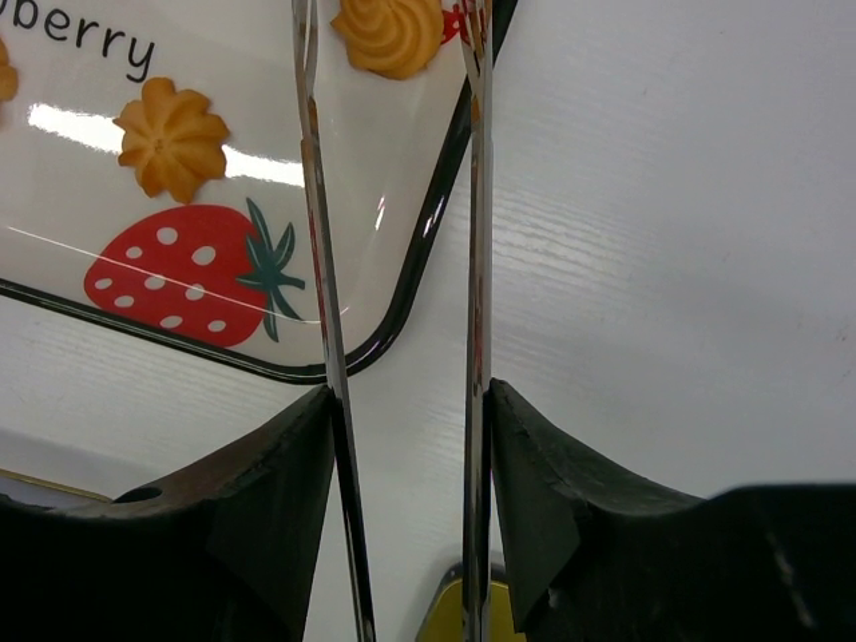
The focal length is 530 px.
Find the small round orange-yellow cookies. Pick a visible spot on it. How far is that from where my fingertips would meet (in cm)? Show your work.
Where the fingertips would meet: pixel (411, 393), depth ≈ 14.9 cm
Small round orange-yellow cookies: pixel (388, 31), depth ≈ 19.8 cm
Forward = object depth − fingertip depth = 19.8 − 14.9 = 4.9 cm
Right of the fingertips ≈ -1.1 cm
Down from the fingertips ≈ -13.0 cm
Distance = √(forward² + right² + down²) = √(4.9² + (-1.1)² + (-13.0)²) = 13.9 cm
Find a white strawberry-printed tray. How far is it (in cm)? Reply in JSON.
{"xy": [431, 228], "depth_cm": 20.8}
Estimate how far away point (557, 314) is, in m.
0.23
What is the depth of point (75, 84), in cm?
20.0
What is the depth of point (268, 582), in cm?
8.4
